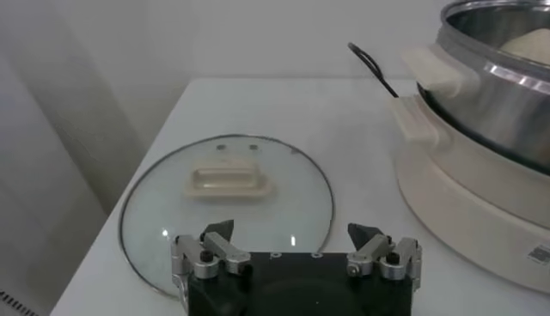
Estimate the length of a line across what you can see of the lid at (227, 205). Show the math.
Real size ≈ 27.9 cm
Edge pixels: (119, 240), (324, 175)
Size in the image = √((324 − 119)² + (240 − 175)²) = 215 px
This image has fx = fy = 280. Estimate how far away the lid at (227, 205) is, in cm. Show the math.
Distance from the camera = focal length × real size / size in the image = 280 × 27.9 / 215 = 36.3 cm
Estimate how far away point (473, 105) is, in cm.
24.5
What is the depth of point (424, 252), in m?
0.33
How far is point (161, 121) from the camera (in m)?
0.74
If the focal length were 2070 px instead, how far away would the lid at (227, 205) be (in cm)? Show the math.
Distance from the camera = focal length × real size / size in the image = 2070 × 27.9 / 215 = 268.6 cm
